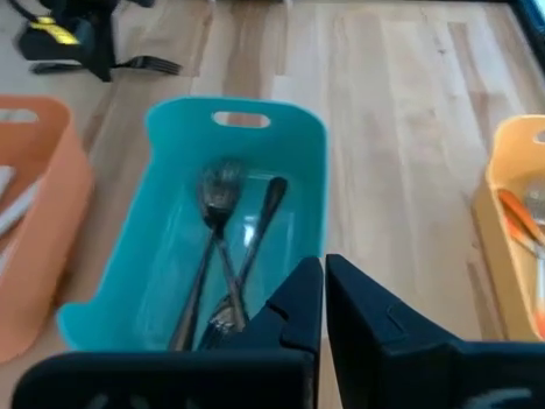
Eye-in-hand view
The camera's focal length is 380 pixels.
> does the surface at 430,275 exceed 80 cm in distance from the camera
no
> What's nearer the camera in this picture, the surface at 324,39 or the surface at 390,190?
the surface at 390,190
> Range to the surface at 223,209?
~33.3 cm
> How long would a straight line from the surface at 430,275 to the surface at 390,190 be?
~8.8 cm
